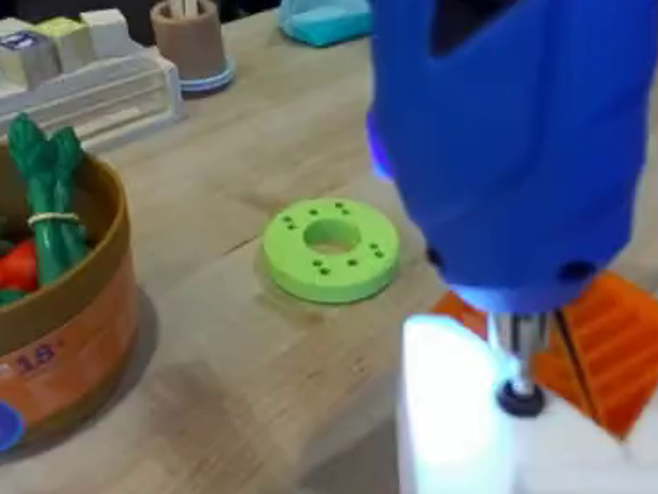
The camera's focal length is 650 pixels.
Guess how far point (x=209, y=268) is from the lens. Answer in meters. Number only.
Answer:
0.425
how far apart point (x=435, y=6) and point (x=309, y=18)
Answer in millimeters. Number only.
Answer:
604
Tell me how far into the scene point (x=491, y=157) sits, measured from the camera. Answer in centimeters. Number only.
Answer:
11.9
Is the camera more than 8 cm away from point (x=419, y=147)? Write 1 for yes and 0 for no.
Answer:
1
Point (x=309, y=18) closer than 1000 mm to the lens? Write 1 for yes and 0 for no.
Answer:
1
